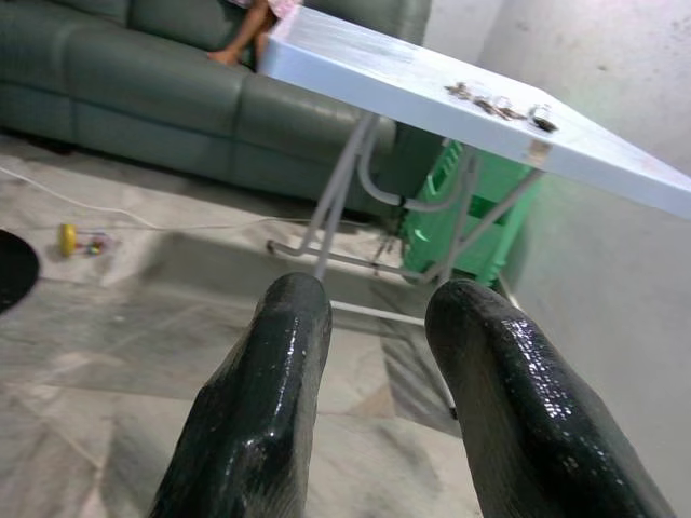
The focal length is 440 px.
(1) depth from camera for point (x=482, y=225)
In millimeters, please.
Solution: 1081 millimeters
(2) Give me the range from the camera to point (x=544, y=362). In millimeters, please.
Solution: 65 millimeters
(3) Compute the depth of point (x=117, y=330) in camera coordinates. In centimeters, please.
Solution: 99.2 centimeters
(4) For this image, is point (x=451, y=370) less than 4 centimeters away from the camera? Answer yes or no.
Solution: no
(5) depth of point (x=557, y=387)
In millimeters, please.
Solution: 61 millimeters
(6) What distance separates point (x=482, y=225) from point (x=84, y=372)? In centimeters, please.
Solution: 94.1 centimeters
